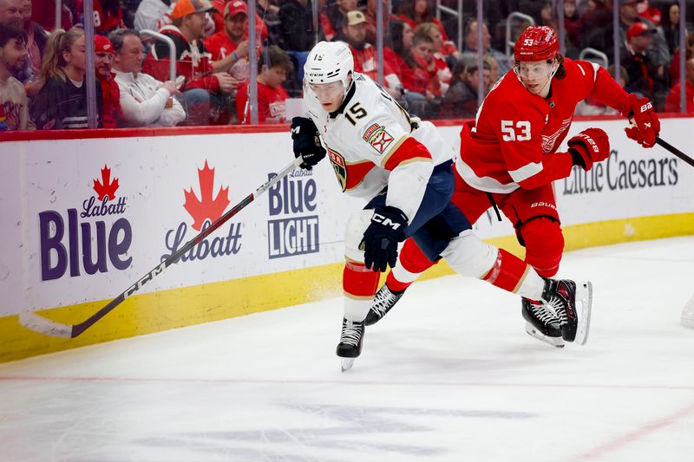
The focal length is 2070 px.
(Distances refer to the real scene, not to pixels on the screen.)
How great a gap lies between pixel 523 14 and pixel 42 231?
705cm

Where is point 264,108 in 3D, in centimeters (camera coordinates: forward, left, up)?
(1099, 44, 65)

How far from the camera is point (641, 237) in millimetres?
15836

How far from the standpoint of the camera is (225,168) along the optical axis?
1012cm

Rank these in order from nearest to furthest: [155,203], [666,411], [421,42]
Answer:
1. [666,411]
2. [155,203]
3. [421,42]

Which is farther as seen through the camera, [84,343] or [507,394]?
[84,343]

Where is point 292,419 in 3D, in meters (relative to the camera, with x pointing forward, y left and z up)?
(6.20, 0.16, -0.56)

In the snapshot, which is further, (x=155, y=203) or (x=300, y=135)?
(x=155, y=203)

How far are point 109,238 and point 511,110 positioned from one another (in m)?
1.99

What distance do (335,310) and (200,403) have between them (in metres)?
3.78

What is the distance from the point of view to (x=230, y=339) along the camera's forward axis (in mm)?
8953

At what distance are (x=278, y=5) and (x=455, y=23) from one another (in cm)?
296

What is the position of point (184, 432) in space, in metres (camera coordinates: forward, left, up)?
(5.98, 0.47, -0.58)

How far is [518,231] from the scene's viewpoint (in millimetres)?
8375

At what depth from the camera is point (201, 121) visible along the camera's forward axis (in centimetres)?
1023

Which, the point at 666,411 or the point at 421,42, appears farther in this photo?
the point at 421,42

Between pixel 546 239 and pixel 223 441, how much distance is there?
2.66 m

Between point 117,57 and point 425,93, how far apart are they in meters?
4.23

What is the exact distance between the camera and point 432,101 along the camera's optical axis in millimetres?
13383

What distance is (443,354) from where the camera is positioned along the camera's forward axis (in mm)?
8141

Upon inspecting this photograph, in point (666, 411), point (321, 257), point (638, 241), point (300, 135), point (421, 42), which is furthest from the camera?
point (638, 241)

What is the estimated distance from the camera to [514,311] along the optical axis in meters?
9.95

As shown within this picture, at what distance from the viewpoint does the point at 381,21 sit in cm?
1252
